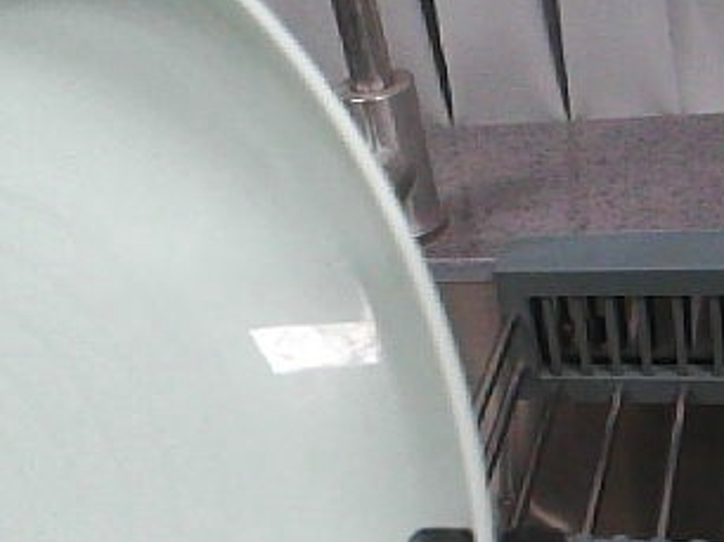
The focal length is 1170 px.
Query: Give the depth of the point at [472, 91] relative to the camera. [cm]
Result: 77.4
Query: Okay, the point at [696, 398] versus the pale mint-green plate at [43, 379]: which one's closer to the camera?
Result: pale mint-green plate at [43, 379]
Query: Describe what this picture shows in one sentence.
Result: A pale green plate fills the left side, with a metal post, a speckled countertop and a grey rack with metal bars behind it.
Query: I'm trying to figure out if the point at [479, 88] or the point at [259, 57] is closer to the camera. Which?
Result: point at [259, 57]
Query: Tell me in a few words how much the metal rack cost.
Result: Can't tell from the photo.
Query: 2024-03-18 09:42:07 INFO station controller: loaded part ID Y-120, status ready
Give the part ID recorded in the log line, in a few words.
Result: Y-120
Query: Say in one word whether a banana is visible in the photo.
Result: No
